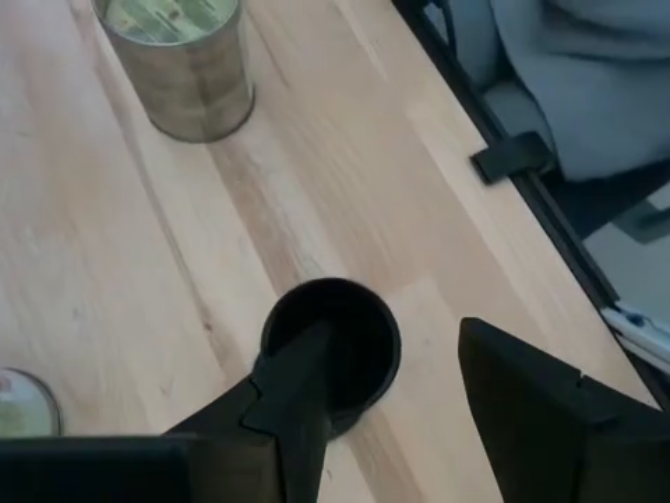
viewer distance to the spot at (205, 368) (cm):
26
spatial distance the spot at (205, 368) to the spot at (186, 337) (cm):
2
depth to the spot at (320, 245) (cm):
28
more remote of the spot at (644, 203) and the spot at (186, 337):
spot at (644, 203)
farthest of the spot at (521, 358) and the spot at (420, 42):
spot at (420, 42)
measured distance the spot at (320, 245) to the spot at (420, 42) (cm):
17
